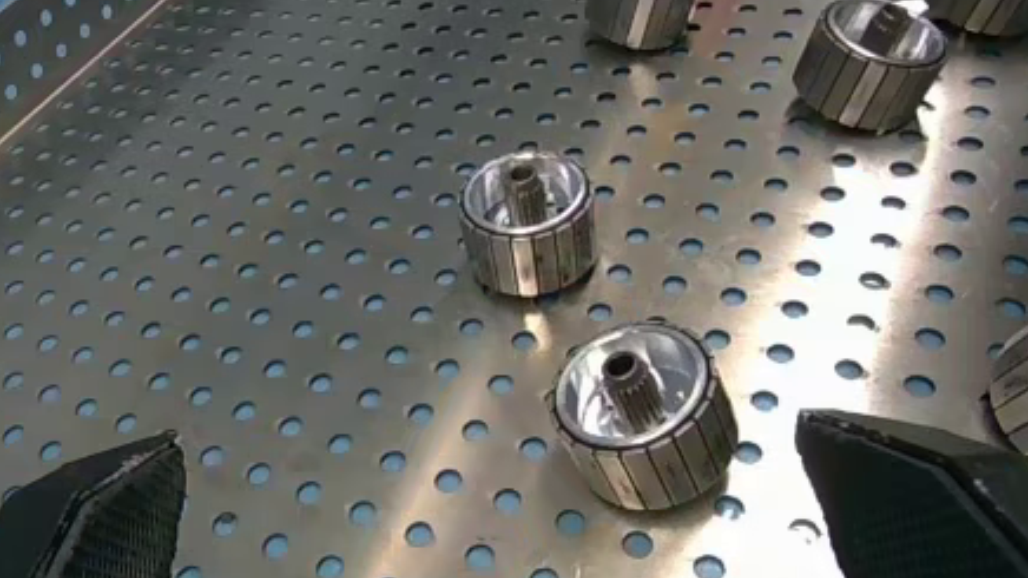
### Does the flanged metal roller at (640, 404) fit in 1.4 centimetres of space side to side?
no

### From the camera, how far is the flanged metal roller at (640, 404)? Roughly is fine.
~20 centimetres

